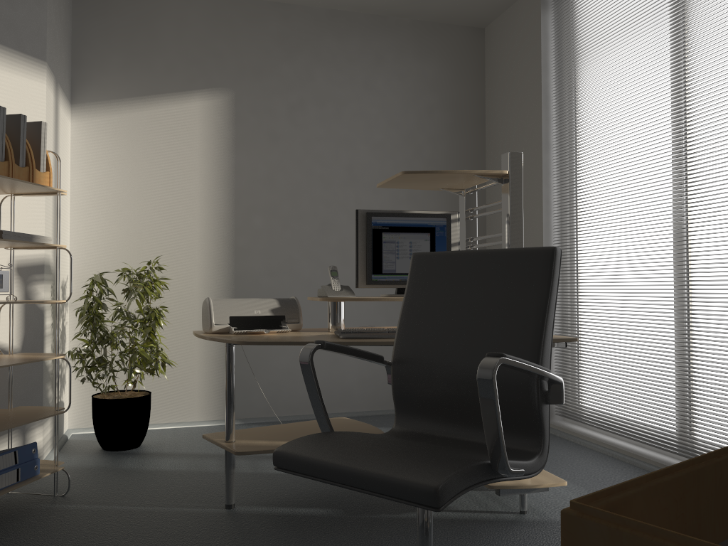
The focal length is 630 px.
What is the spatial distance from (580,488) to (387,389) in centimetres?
196

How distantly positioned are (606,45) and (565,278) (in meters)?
1.46

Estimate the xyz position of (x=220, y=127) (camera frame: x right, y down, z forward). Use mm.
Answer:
(-998, -1013, 4393)

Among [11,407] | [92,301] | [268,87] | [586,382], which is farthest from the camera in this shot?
[268,87]

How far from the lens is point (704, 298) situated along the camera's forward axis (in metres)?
2.98

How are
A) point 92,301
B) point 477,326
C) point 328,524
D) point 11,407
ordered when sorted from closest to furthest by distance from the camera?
point 477,326
point 328,524
point 11,407
point 92,301

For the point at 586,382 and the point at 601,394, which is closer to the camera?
the point at 601,394

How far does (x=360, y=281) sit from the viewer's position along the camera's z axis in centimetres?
300

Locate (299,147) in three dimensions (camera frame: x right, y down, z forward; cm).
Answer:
(-46, -91, 455)

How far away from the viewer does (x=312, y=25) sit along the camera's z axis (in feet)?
15.1

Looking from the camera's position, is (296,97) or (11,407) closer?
(11,407)

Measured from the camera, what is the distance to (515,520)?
252 cm

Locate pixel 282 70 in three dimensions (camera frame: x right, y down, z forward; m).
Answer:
(-0.58, -1.45, 4.53)

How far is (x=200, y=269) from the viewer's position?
4.33 metres

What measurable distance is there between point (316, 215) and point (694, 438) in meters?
2.75

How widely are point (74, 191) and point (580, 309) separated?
3.39 meters

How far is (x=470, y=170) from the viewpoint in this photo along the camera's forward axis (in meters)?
2.89

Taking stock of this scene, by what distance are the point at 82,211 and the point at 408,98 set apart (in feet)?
8.08

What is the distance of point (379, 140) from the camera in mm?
4719

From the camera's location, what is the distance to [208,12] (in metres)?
4.39

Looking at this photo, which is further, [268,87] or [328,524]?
[268,87]

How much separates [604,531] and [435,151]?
476 cm

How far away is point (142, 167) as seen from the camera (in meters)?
4.24
